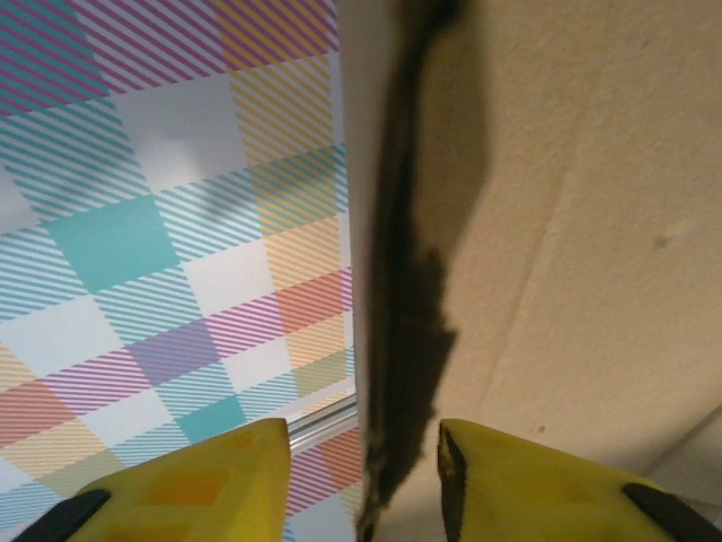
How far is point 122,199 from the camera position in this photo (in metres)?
0.378

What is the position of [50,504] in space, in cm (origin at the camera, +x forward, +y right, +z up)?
(60.4, -42.0, -31.8)

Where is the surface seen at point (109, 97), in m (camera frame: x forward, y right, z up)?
(0.324, -0.181, 0.129)

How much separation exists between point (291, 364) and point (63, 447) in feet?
0.983

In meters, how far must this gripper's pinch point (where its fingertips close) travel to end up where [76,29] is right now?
0.334

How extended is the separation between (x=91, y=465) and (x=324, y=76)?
1.905 ft

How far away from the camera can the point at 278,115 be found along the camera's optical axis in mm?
391

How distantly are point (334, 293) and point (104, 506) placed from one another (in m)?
0.526

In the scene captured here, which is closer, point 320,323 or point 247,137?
point 247,137

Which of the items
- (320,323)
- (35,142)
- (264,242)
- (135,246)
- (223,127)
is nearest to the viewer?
(35,142)

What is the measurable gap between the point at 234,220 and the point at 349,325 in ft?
0.887

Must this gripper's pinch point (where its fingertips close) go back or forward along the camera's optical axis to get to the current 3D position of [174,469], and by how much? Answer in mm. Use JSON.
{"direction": "back", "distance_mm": 22}

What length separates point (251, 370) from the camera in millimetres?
616

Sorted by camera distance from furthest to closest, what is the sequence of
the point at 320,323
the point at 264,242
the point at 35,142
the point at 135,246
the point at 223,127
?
the point at 320,323 → the point at 264,242 → the point at 135,246 → the point at 223,127 → the point at 35,142

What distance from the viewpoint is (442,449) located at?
0.087m

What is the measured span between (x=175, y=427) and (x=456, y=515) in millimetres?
631

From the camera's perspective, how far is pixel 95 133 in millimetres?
335

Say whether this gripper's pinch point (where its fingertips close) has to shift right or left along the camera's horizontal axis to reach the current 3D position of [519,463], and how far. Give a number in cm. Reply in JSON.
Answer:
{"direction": "right", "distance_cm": 2.6}

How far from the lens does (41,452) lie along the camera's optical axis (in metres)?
0.532

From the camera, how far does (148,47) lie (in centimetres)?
31.5

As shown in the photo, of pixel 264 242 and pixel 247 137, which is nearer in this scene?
pixel 247 137

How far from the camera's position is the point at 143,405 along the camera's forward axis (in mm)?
562

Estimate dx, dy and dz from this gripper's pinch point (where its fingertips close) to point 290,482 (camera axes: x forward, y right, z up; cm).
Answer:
(62.9, -10.8, -30.8)

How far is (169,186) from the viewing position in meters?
0.389

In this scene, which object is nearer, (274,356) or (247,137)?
(247,137)

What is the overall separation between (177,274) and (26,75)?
21.3 centimetres

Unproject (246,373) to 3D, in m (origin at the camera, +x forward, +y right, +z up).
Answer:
(0.616, -0.152, -0.140)
